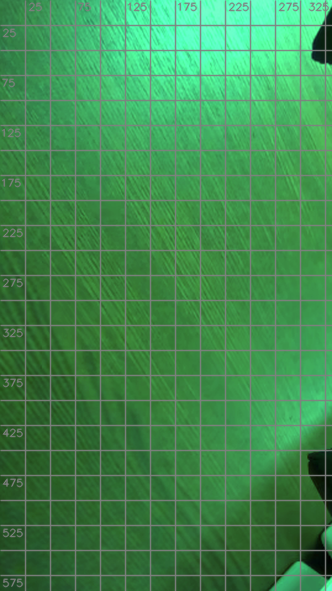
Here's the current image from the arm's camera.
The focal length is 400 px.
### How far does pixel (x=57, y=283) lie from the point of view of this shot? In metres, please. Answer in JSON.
{"result_m": 0.236}

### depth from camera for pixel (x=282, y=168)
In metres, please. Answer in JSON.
{"result_m": 0.280}

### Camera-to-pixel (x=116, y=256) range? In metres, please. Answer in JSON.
{"result_m": 0.246}

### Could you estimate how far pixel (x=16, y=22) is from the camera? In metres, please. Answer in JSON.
{"result_m": 0.206}

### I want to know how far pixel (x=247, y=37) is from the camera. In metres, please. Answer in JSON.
{"result_m": 0.255}

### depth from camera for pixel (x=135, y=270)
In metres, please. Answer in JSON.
{"result_m": 0.252}

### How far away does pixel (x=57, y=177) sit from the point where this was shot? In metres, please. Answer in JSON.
{"result_m": 0.226}

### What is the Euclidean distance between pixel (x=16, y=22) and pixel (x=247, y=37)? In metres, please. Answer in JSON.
{"result_m": 0.147}

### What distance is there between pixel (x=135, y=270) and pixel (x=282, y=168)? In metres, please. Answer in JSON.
{"result_m": 0.131}

